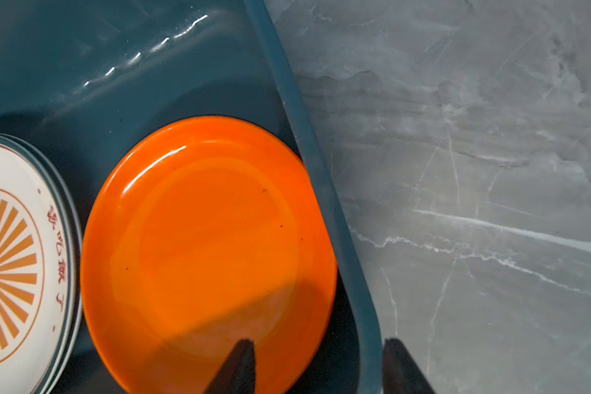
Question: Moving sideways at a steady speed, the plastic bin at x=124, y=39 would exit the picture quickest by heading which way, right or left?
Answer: left

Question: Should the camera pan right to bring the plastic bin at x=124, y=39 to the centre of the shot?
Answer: no

